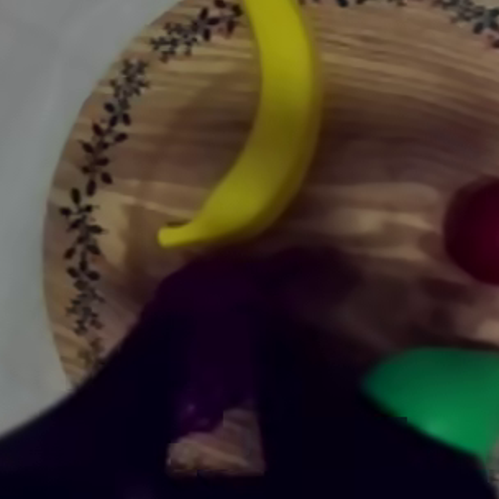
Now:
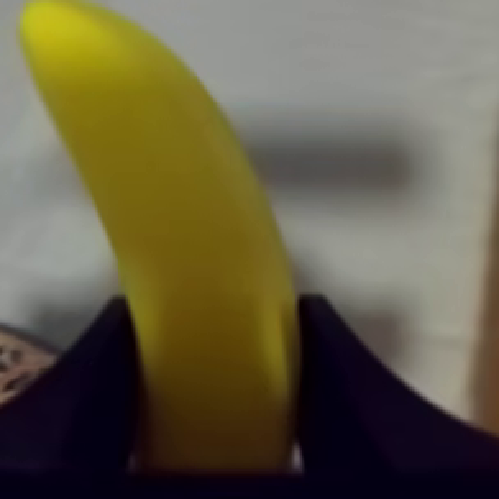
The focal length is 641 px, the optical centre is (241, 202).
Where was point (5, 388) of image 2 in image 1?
[494, 45]
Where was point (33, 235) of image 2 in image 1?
out of view
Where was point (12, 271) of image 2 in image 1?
out of view
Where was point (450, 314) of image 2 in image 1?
out of view
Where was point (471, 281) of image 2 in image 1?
out of view
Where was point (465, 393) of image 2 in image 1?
out of view
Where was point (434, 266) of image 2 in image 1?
out of view
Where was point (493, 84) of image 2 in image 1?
out of view
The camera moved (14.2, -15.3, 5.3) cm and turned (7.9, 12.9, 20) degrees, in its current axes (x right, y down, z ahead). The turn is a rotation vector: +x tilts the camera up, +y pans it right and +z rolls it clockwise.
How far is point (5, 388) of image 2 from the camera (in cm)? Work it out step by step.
Same point in image 1: (494, 45)
Lens distortion: too large to triangulate
Depth ≈ 27.9 cm
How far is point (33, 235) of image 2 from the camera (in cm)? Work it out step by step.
Same point in image 1: out of view, so can't triangulate
Depth ≈ 30.4 cm
